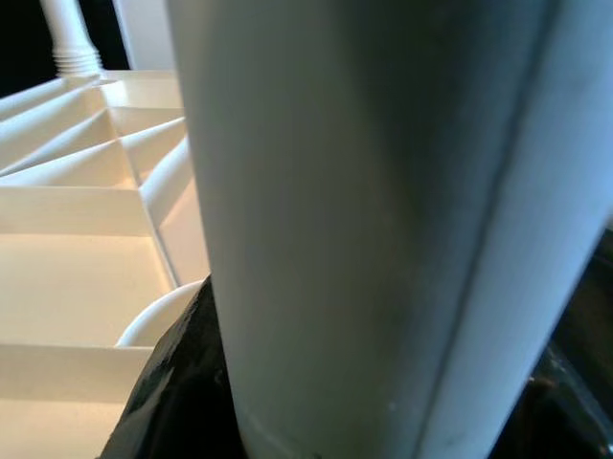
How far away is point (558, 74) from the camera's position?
2.01 inches

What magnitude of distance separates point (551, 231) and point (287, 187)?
0.04 metres

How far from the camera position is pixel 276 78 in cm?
4.4

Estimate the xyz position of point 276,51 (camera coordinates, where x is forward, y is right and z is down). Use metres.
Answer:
(0.043, -0.003, -0.019)

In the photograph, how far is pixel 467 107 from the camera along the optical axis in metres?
0.04

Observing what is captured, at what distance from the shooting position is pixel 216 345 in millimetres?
62

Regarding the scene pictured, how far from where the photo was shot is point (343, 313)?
5.2cm

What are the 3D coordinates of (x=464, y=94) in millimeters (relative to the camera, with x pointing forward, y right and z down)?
(42, 17, -14)

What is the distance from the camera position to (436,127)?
41 millimetres

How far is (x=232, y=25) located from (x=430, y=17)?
23 millimetres

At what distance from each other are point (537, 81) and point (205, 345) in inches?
2.31

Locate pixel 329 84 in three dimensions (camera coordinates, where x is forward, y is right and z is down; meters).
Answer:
(0.042, 0.002, -0.015)

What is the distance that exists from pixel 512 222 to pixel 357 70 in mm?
27

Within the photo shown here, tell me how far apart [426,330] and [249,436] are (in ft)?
0.11

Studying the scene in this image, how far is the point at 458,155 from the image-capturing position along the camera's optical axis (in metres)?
0.04

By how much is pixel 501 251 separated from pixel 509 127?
0.66 inches

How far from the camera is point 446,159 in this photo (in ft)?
0.14

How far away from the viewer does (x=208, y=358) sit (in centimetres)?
6.0
